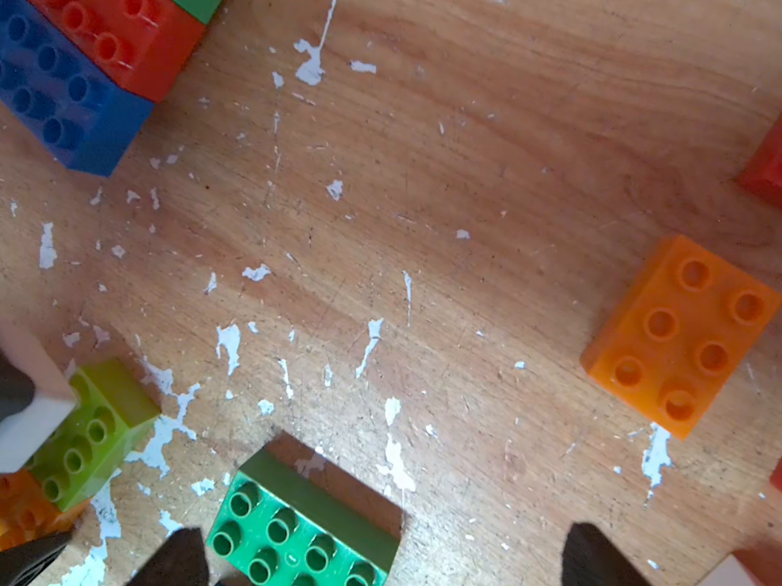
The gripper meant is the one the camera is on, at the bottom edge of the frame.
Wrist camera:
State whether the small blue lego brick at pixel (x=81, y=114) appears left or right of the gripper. Left for the small blue lego brick at pixel (x=81, y=114).
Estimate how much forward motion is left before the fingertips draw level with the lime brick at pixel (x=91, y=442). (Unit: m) 0.083 metres ahead.
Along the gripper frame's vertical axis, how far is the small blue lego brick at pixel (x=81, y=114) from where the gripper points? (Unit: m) The gripper's vertical error to the small blue lego brick at pixel (x=81, y=114), expressed in its own frame, is 0.056 metres up.
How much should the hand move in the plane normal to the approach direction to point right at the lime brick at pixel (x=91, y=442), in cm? The alignment correction needed for the lime brick at pixel (x=91, y=442) in the gripper frame is 11.6 centimetres left and 5.5 centimetres down.
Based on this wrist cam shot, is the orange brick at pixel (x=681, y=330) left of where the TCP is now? no
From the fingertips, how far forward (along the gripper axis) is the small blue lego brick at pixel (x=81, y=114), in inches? Something like 4.4 inches.
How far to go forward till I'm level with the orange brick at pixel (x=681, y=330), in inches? Around 2.4 inches forward.
